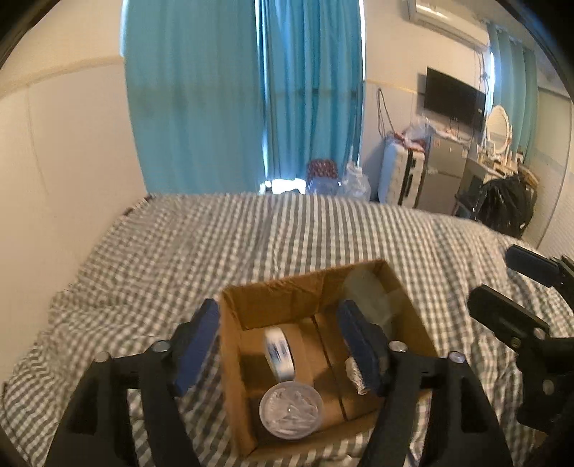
ok so the spot at (334, 154) and the spot at (119, 93), which one is further away from the camera in this shot
Answer in a sentence. Of the spot at (334, 154) and the spot at (119, 93), the one with the larger depth is the spot at (334, 154).
Depth reading at the spot at (185, 370)? Tell me briefly. The spot at (185, 370) appears at a camera distance of 7.3cm.
What's the z-distance of the spot at (314, 238) from the camera? Answer in a sentence. Seen from the camera, the spot at (314, 238) lies at a depth of 44.7cm.
Is the spot at (224, 146) located more distant from the camera compared to the spot at (253, 152)? No
Given 100cm, is the spot at (296, 227) nearer the camera than that? Yes
Please estimate how far the spot at (119, 93) lies from the spot at (314, 238). Answer in a sentence. The real-world distance between the spot at (119, 93) and the spot at (314, 238) is approximately 67.8cm.
For the log: distance between the spot at (185, 370) and the spot at (253, 152)? Tell me briefly. Straight-line distance, the spot at (185, 370) to the spot at (253, 152): 193.5cm.
